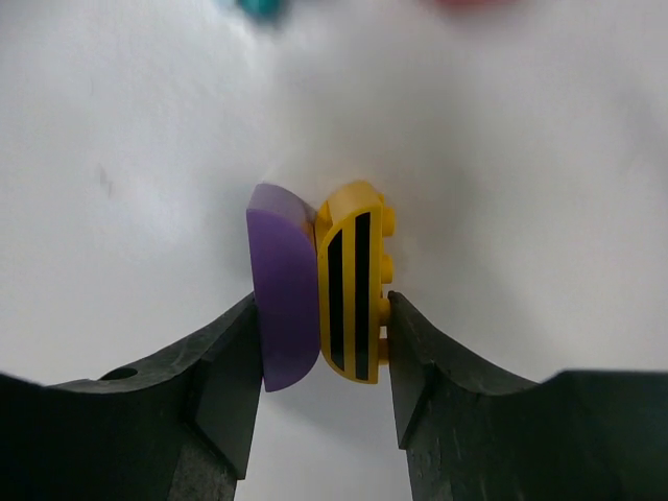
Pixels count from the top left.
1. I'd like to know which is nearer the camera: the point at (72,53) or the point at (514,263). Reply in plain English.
The point at (72,53).
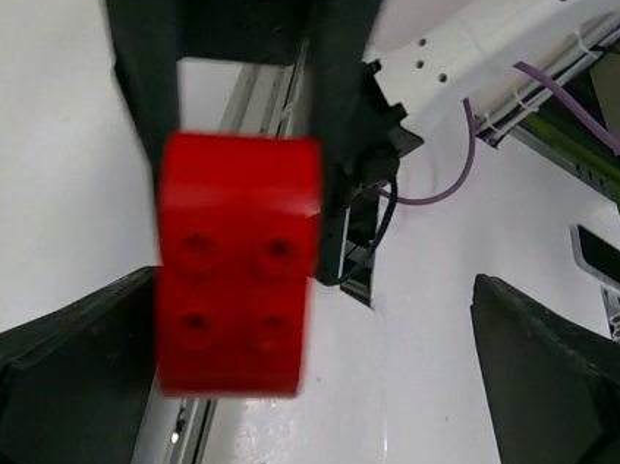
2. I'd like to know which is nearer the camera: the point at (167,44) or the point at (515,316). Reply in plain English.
The point at (515,316).
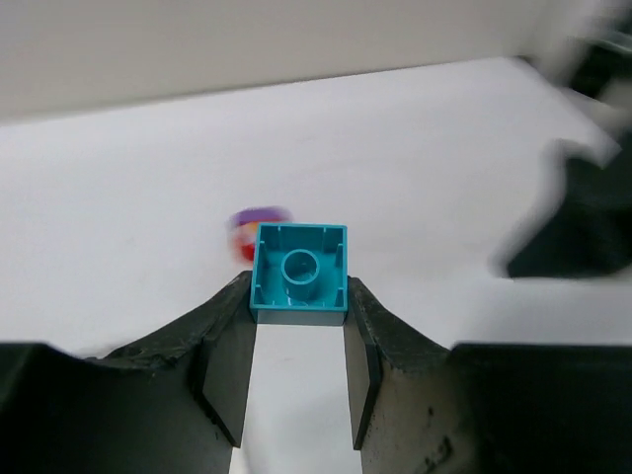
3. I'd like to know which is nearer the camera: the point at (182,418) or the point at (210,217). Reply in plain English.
The point at (182,418).
